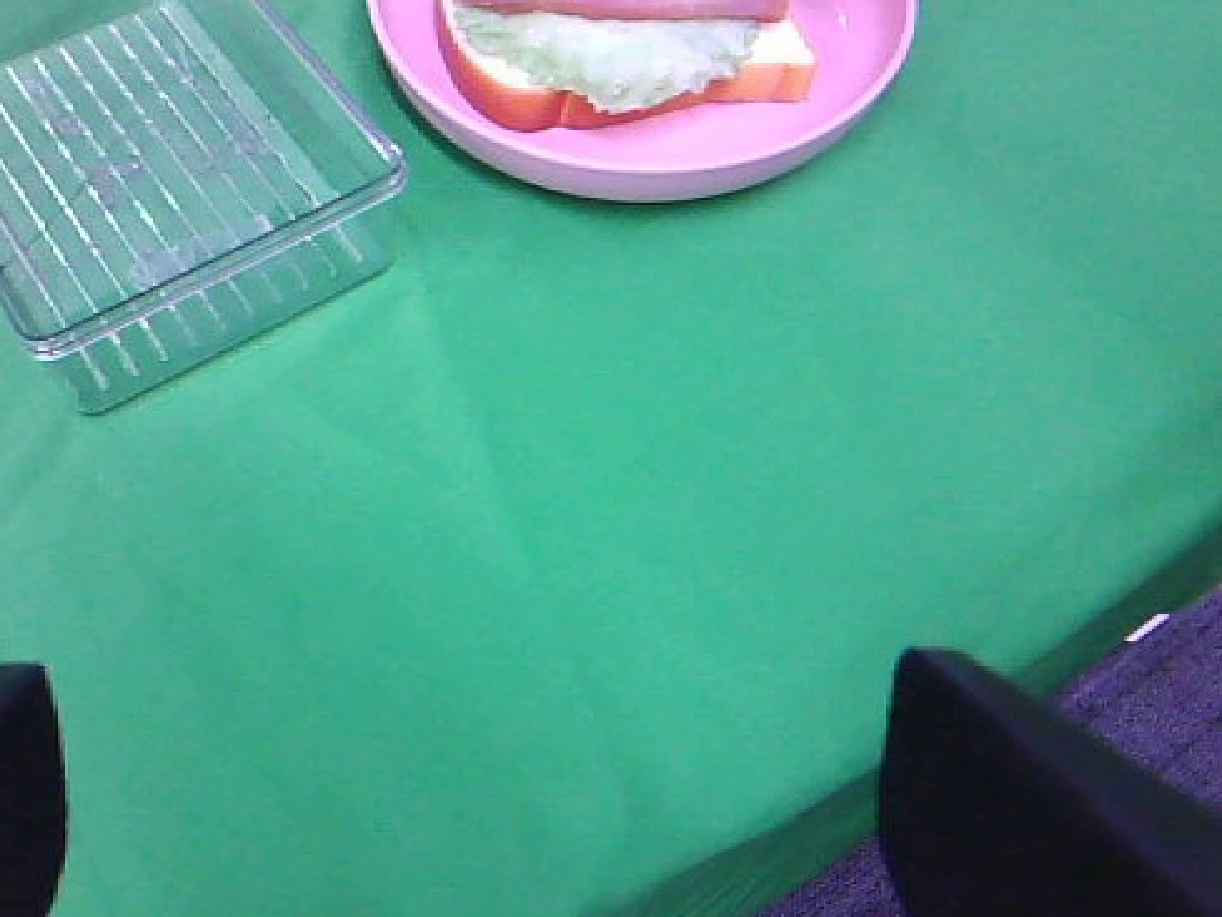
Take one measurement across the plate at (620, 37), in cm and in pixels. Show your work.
True size ≈ 19.8 cm
Opposite edges: (379, 37), (910, 37)
Size in the image = 910 - 379 = 531 px
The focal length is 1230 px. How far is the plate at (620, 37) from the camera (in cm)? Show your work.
Distance = focal length · true size / size in the image = 1230 · 19.8 / 531 = 45.9 cm
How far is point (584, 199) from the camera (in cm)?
46.0
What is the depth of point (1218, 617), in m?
1.21
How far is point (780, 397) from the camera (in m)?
0.41
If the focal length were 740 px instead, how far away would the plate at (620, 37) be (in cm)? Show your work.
Distance = focal length · true size / size in the image = 740 · 19.8 / 531 = 27.6 cm
